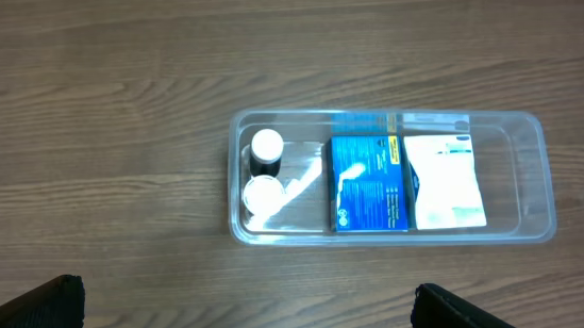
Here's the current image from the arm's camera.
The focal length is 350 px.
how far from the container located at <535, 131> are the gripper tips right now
~39.6 centimeters.
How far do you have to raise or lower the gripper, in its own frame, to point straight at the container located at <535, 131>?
Down by 4.3 centimeters.
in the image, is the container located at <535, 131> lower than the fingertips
No.
